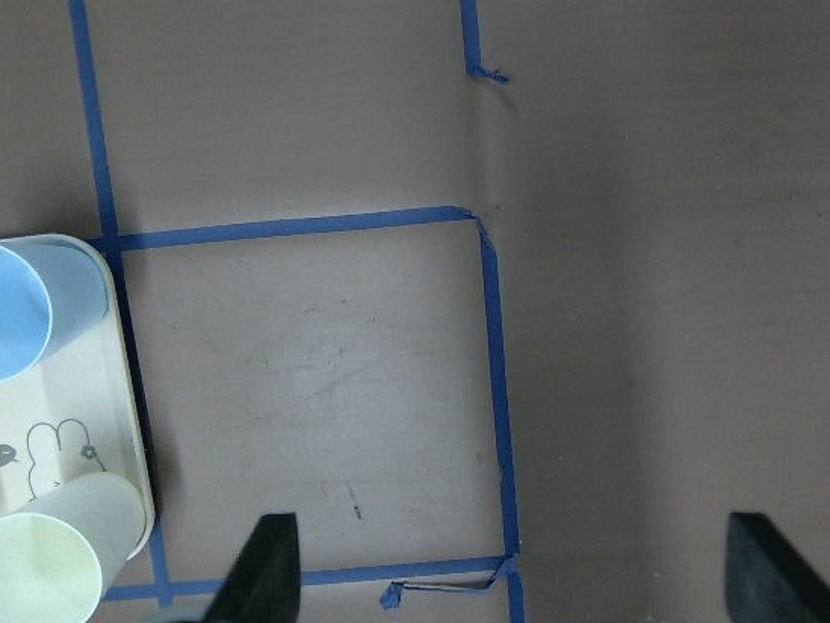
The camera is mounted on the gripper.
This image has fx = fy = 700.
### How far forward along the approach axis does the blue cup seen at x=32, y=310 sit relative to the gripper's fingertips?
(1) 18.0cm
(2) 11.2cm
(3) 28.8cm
(3) 28.8cm

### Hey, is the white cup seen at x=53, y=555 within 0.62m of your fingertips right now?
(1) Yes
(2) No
(1) Yes

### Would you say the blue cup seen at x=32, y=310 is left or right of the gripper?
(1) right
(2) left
(2) left

